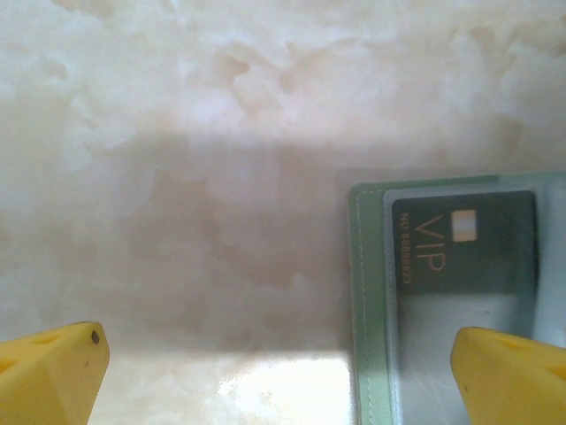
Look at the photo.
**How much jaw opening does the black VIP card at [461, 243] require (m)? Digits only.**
0.035

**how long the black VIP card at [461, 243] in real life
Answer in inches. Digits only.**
2.0

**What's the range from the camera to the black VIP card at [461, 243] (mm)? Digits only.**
123

